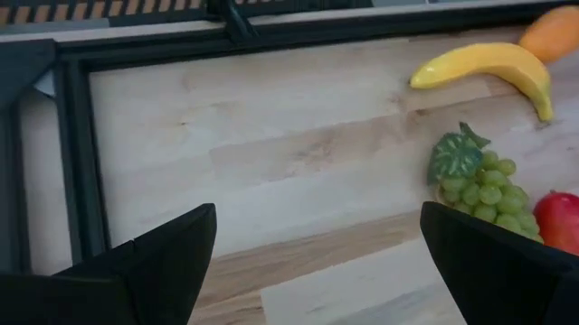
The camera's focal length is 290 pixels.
- From the camera's perspective, should a hand pushing the orange fruit at 549,40 sideways toward the gripper start on its left or right side?
- Right
- From the point of view of a person staring straight into this camera, is the banana at 503,60 toward their right or left?
- Left
